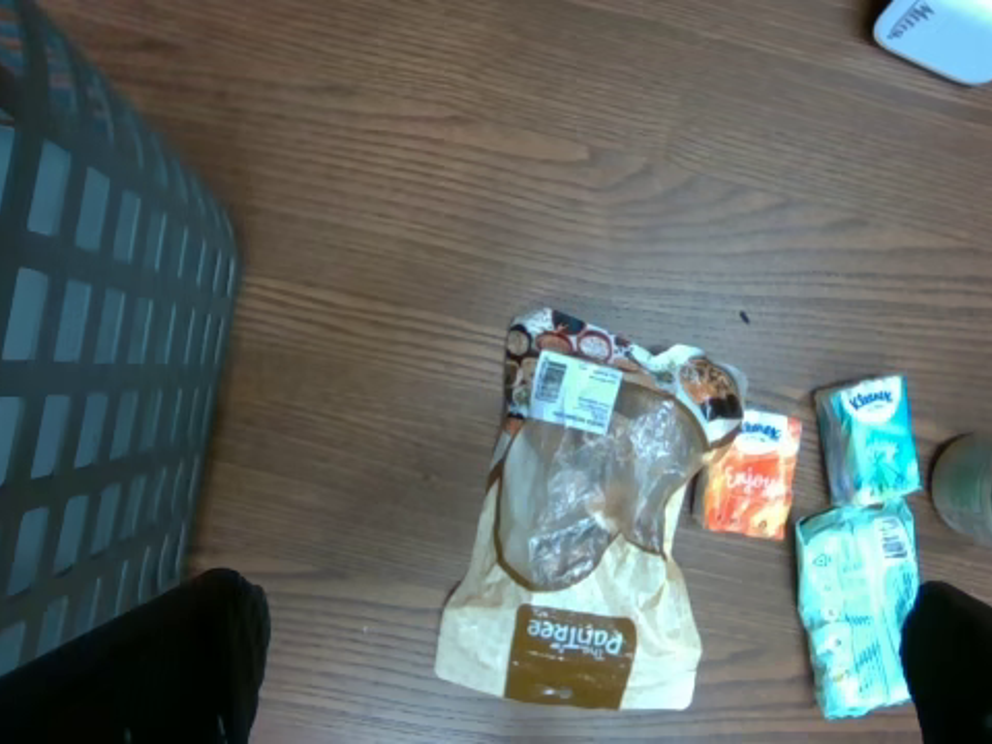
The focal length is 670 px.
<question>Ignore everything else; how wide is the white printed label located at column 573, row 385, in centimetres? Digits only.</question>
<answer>4.6</answer>
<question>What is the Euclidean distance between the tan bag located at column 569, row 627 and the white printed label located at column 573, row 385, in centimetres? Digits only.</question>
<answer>13.5</answer>
